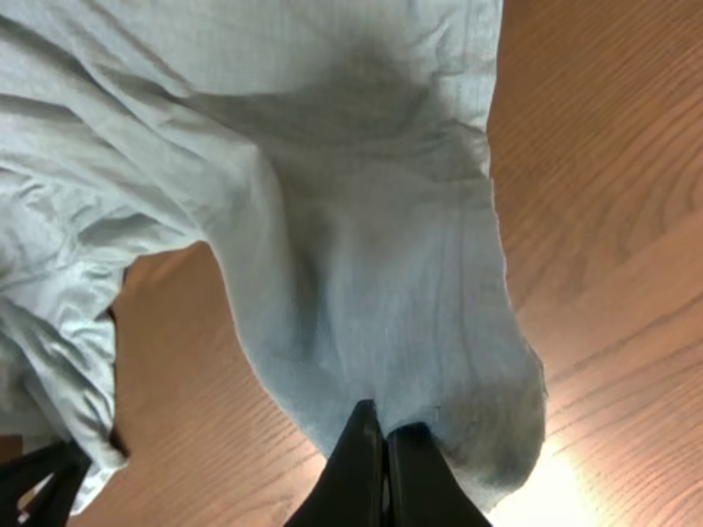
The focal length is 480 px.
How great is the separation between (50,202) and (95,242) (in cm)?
3.9

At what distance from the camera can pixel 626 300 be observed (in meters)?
0.304

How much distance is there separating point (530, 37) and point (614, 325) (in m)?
0.194

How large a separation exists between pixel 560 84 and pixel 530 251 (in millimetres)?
105

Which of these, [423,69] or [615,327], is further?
[615,327]

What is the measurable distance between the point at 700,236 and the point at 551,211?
0.100 m

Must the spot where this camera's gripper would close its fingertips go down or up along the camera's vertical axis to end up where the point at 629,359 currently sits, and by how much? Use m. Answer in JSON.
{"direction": "down", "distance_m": 0.031}

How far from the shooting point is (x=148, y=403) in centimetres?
34.1

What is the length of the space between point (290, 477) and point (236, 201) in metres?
0.199

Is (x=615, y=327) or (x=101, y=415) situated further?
(x=101, y=415)

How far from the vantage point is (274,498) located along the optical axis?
34.7cm

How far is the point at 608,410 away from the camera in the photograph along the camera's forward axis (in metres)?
0.318

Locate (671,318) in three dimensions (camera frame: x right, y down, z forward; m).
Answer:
(0.215, 0.037, 0.304)

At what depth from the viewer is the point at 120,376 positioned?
1.112ft

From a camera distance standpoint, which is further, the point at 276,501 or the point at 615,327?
the point at 276,501

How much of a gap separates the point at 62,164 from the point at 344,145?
176 millimetres

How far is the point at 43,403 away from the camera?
34.9 centimetres

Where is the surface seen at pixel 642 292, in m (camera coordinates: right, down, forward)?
(0.193, 0.019, 0.302)

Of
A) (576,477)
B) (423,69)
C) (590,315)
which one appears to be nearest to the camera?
(423,69)

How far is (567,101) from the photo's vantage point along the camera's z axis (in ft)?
0.937

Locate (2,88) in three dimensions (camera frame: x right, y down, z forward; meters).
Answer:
(-0.213, -0.107, 0.302)

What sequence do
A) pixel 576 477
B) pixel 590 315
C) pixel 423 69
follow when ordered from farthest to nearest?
pixel 576 477
pixel 590 315
pixel 423 69

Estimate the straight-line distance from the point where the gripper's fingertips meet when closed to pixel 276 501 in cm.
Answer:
29.4

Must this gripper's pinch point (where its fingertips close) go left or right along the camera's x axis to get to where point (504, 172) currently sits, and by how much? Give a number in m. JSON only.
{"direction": "right", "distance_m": 0.092}

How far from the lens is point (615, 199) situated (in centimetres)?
29.4

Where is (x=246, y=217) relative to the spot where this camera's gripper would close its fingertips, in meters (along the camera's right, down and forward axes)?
(-0.069, -0.063, 0.200)

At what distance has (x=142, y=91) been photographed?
0.293 m
